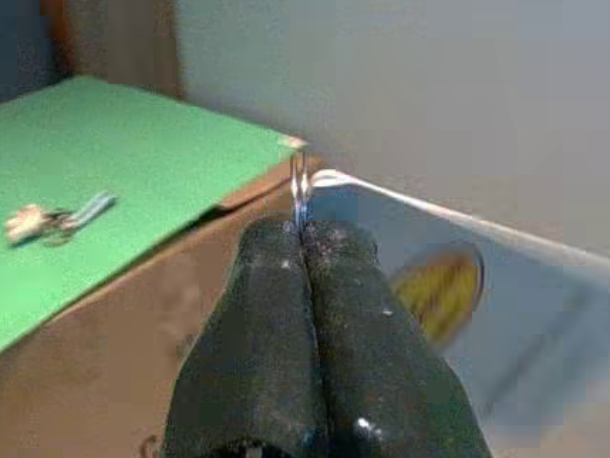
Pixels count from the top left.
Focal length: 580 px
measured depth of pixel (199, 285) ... 22.7 inches.
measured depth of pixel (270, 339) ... 2.5 inches.
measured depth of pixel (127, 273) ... 19.6 inches.
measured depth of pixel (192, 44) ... 31.4 inches.
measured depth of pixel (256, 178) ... 24.9 inches.
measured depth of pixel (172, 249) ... 20.9 inches.
